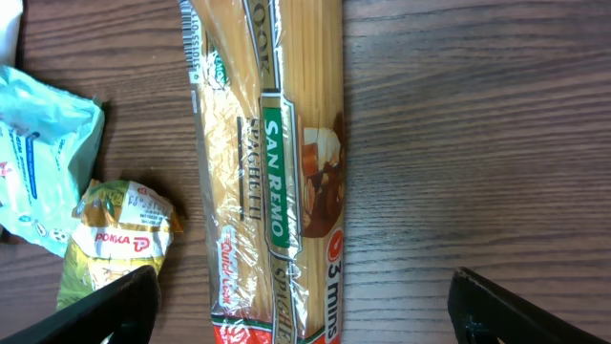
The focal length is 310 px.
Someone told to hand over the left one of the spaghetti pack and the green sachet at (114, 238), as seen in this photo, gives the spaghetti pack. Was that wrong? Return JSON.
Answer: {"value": "yes"}
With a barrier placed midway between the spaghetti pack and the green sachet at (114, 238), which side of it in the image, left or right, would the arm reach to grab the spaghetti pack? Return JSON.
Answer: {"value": "right"}
